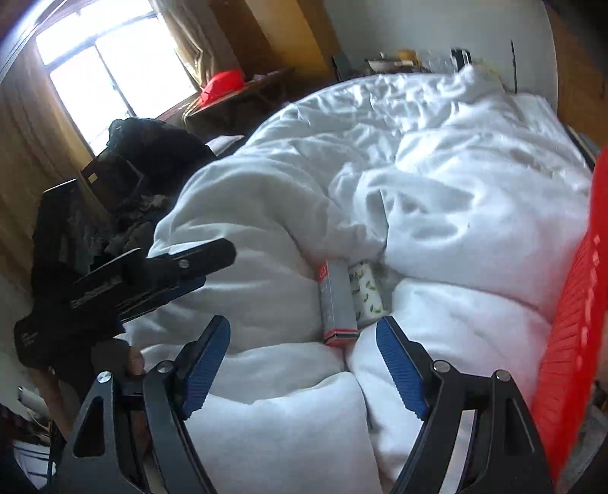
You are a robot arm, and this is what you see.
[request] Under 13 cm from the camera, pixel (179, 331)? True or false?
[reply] false
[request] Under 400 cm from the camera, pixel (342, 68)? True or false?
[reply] true
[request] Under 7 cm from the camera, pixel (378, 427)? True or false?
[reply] false
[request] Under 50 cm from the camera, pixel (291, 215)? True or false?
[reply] true
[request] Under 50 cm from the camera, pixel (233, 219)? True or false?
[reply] true
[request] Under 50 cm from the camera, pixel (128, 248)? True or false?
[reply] false
